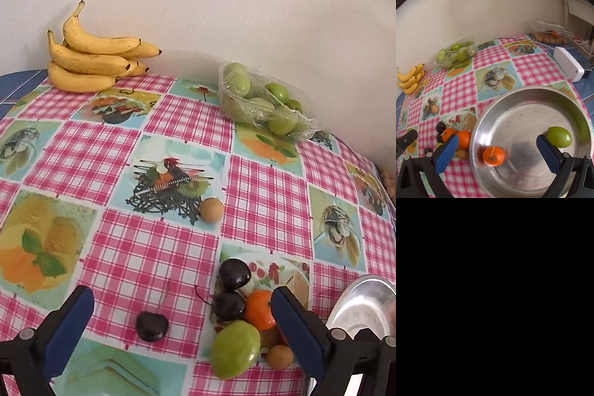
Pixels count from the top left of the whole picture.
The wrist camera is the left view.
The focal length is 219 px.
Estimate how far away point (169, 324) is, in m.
0.182
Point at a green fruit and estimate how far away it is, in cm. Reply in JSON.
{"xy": [235, 349], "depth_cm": 15.0}
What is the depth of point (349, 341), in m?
0.056
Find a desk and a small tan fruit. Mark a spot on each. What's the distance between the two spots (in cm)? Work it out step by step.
Desk: pixel (146, 246), depth ~ 21.2 cm
Small tan fruit: pixel (211, 210), depth ~ 21.9 cm
Difference across the image ~ 7.3 cm
Depth difference = 21.9 - 21.2 = 0.7 cm
Straight-line distance = sqrt(difference across the image**2 + depth difference**2) = sqrt(7.3**2 + 0.7**2) = 7.3 cm
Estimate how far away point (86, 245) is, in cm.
20.3
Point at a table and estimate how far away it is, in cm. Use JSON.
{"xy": [168, 246], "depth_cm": 21.5}
